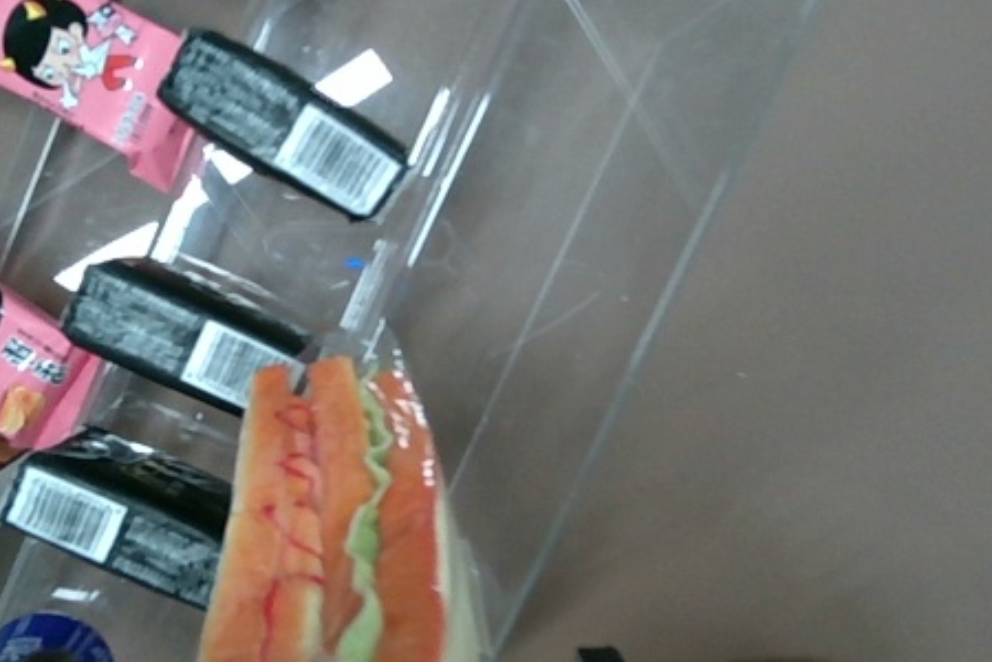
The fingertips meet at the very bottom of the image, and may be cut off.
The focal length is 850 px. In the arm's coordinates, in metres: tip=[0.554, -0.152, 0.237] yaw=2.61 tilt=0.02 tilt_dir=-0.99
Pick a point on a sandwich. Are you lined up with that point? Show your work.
Sandwich: at (336, 607)
Where the gripper would land: (333, 657)
Gap right in the image ≈ -0.001 m
Gap up in the image ≈ 0.005 m
Image right, in the arm's axes = (cos(yaw), sin(yaw)) = (cos(2.61), sin(2.61)) = (-0.862, 0.507)
Image up, in the arm's axes = (-sin(yaw), cos(yaw)) = (-0.507, -0.862)
Move = gap right × image right + gap up × image up = -0.001 × (-0.862, 0.507) + 0.005 × (-0.507, -0.862) = (-0.002, -0.005) m
Target = tip + move = (0.554, -0.152) + (-0.002, -0.005) = (0.552, -0.157) m
Length of the move = √((-0.002)² + (-0.005)²) = 0.005 m
Lined up (within 0.02 m)? 0.005 < 0.02, so yes
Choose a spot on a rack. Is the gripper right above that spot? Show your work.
Rack: at (598, 166)
Where the gripper would land: (333, 657)
Gap right in the image ≈ 0.102 m
Gap up in the image ≈ 0.113 m
Image right, in the arm's axes = (cos(yaw), sin(yaw)) = (cos(2.61), sin(2.61)) = (-0.862, 0.507)
Image up, in the arm's axes = (-sin(yaw), cos(yaw)) = (-0.507, -0.862)
Move = gap right × image right + gap up × image up = 0.102 × (-0.862, 0.507) + 0.113 × (-0.507, -0.862) = (-0.145, -0.046) m
Target = tip + move = (0.554, -0.152) + (-0.145, -0.046) = (0.409, -0.198) m
Length of the move = √((-0.145)² + (-0.046)²) = 0.152 m
Lined up (within 0.02 m)? 0.152 ≥ 0.02, so no
